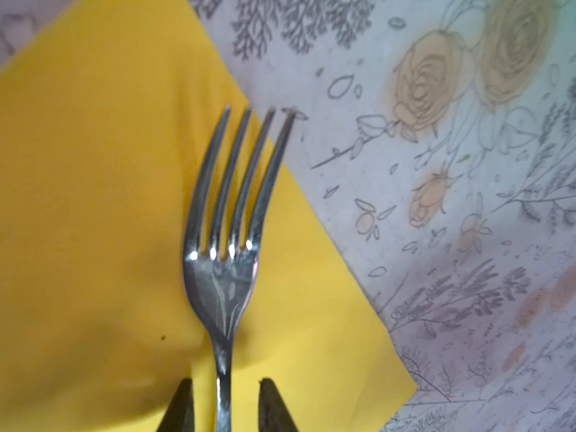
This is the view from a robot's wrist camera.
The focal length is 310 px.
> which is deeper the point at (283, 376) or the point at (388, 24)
the point at (283, 376)
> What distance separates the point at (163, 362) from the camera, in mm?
83 millimetres
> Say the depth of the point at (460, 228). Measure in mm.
145 millimetres
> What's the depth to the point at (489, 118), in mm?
128 millimetres
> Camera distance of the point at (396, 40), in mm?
93 millimetres
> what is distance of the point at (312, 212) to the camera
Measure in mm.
96 millimetres
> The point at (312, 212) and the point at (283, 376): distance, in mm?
60 millimetres
